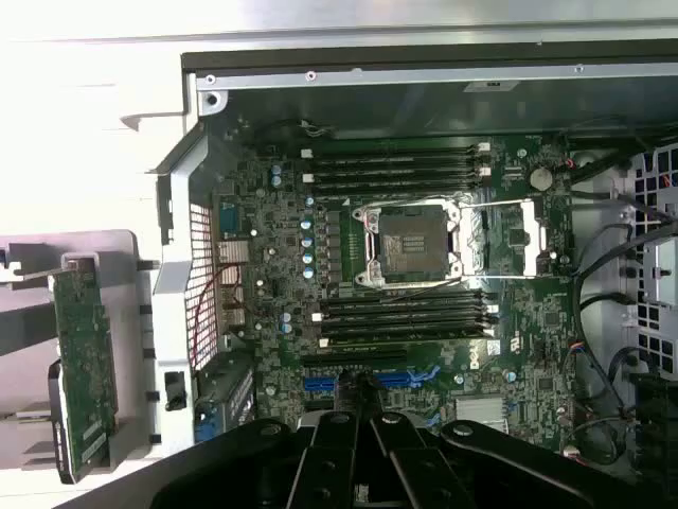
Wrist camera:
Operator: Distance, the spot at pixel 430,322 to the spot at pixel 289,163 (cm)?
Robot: Around 18.1 cm, point to point.
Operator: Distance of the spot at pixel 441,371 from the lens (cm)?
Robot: Somewhere near 36.4 cm.
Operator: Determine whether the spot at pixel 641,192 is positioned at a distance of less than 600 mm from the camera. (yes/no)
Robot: Yes.
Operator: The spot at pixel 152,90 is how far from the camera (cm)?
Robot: It's roughly 20.4 cm from the lens.
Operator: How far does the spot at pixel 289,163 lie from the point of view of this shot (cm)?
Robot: I'd estimate 35.3 cm.
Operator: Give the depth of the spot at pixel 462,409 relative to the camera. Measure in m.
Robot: 0.360 m, roughly.
